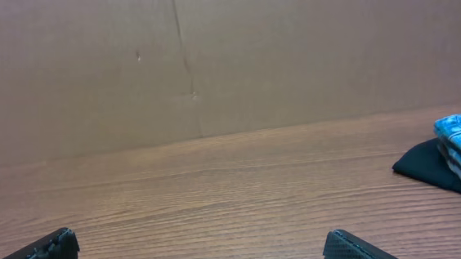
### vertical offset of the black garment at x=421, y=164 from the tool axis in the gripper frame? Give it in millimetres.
Down 111 millimetres

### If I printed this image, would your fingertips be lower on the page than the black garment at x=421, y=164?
Yes

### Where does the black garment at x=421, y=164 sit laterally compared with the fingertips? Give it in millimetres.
Right 318 millimetres

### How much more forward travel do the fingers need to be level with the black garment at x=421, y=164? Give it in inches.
10.4 inches

